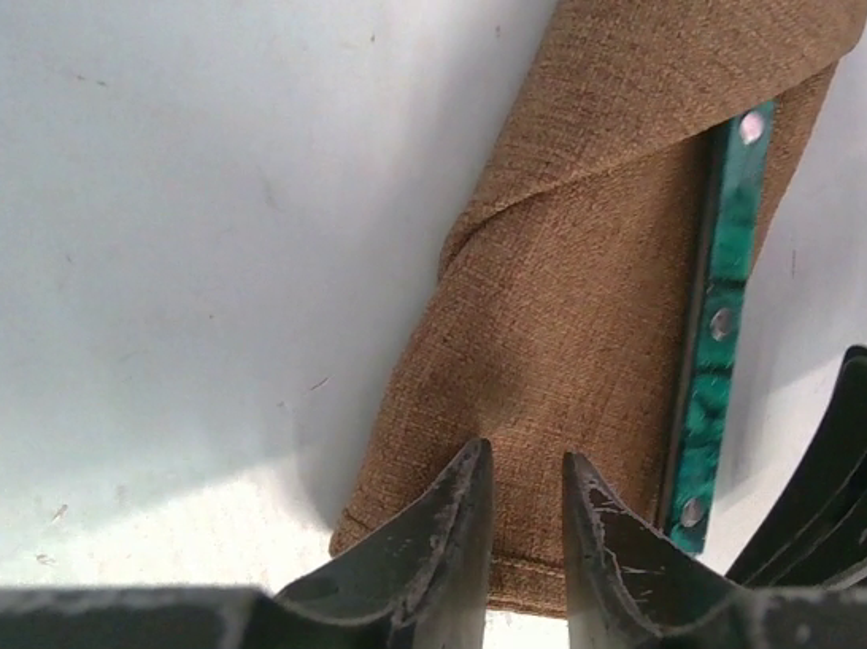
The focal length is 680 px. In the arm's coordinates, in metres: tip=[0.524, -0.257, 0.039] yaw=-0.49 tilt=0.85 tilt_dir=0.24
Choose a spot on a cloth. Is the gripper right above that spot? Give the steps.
Cloth: pixel (537, 368)
Going straight down, the gripper lands at: (499, 452)
Gap right in the picture ≈ 0.010 m
Gap up in the picture ≈ 0.018 m
Picture right, in the arm's axes = (cos(yaw), sin(yaw)) = (cos(-0.49), sin(-0.49)) = (0.882, -0.471)
Picture up, in the arm's axes = (-sin(yaw), cos(yaw)) = (0.471, 0.882)
Move = gap right * picture right + gap up * picture up = 0.010 * (0.882, -0.471) + 0.018 * (0.471, 0.882) = (0.017, 0.011) m
New position = tip + move = (0.524, -0.257) + (0.017, 0.011) = (0.541, -0.246) m
Length of the move = sqrt(0.017^2 + 0.011^2) = 0.02025 m
Lined up (within 0.02 m)? 0.02025 >= 0.02, so no
